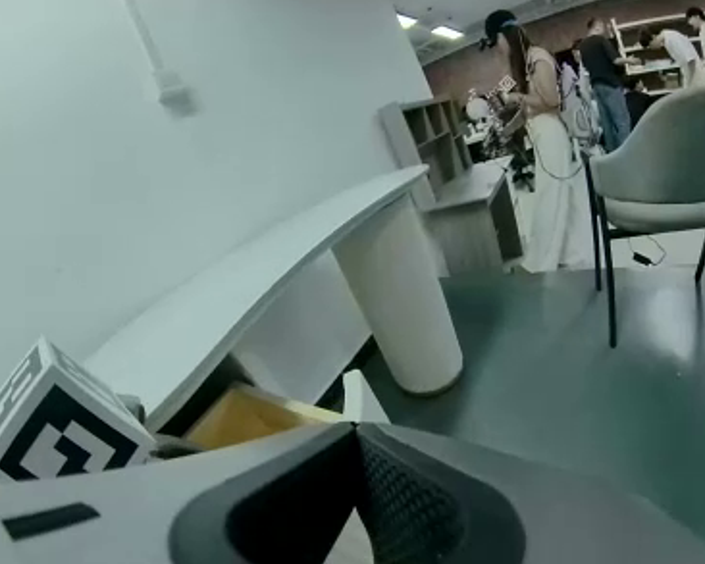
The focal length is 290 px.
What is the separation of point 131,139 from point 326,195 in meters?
0.76

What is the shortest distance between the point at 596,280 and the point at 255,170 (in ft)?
4.81

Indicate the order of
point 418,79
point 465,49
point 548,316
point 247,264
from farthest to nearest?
point 465,49, point 418,79, point 548,316, point 247,264

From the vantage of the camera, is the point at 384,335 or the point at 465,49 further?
the point at 465,49

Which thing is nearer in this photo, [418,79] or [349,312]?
[349,312]

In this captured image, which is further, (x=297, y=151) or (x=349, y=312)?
(x=349, y=312)

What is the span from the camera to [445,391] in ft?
3.35

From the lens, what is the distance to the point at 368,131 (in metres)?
1.45

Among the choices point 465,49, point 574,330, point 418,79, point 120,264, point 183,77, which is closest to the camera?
point 120,264

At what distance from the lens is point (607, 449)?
0.57 metres

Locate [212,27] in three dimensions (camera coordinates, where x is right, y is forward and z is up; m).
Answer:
(-0.532, 0.828, 0.956)

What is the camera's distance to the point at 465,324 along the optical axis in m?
1.30

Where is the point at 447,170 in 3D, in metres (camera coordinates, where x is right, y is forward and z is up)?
(0.665, 1.899, 0.782)

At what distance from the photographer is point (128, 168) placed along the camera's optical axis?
26.98 inches

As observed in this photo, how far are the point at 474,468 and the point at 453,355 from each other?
1022 millimetres

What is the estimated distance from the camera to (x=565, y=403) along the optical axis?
752 millimetres

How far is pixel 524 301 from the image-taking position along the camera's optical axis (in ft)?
4.07

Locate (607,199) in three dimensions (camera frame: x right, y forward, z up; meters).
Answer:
(0.753, 0.674, 0.244)

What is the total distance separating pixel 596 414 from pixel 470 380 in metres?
0.45

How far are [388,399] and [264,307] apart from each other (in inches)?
34.68

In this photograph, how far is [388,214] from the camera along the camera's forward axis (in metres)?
0.78

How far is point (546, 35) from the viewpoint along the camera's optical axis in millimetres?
3465

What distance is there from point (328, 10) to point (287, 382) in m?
1.89
